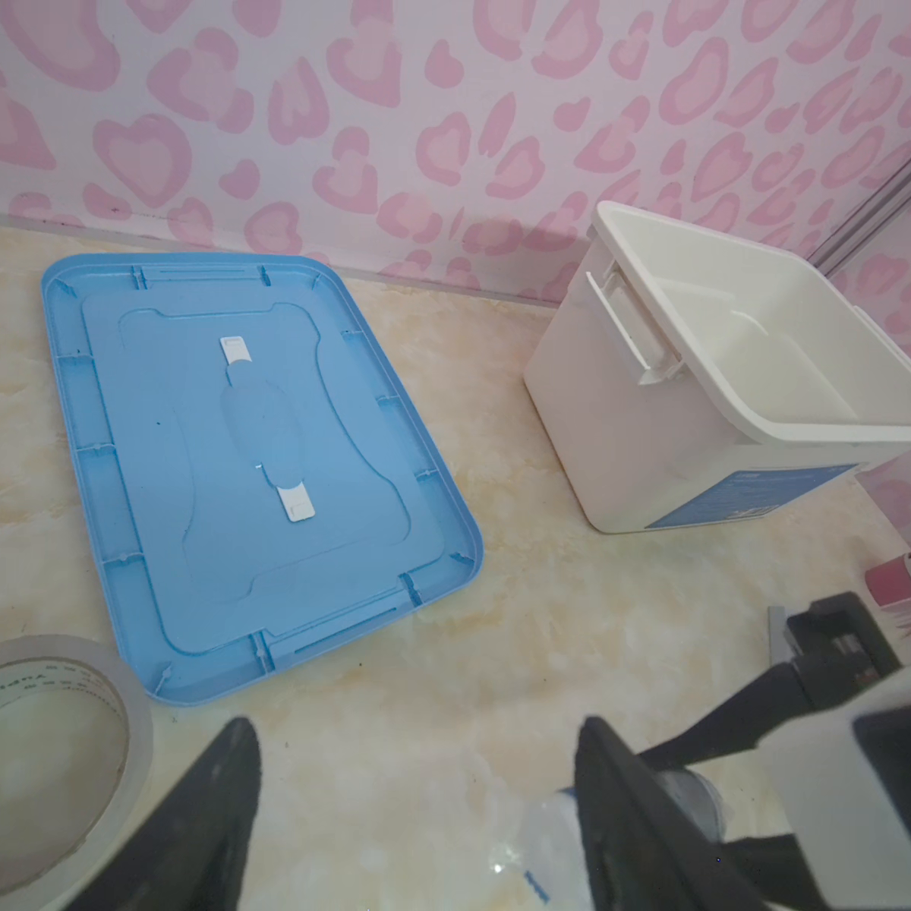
Pushing it away from the image centre, which direction does the blue lid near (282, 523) go: left or right?
(A) right
(B) left
-> (B)
For the blue lid to stay on its side of the gripper but get farther away, must it move left or right in the camera's view?
(A) left
(B) right
-> (A)
